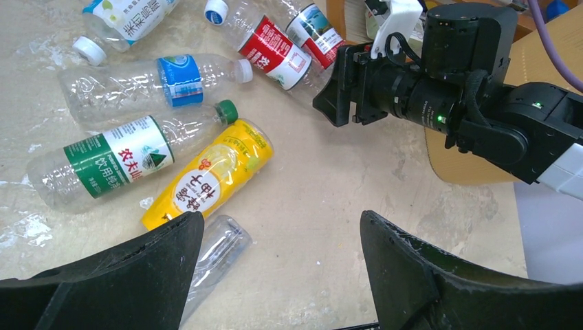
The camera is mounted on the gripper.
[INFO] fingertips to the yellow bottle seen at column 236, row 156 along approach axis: 166mm.
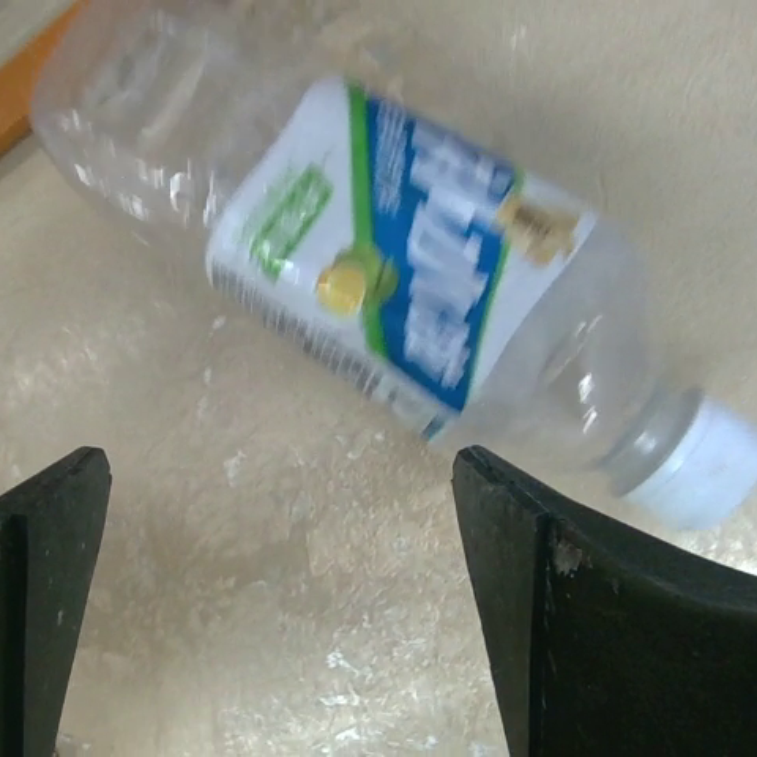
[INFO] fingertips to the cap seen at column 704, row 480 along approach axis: 12mm.
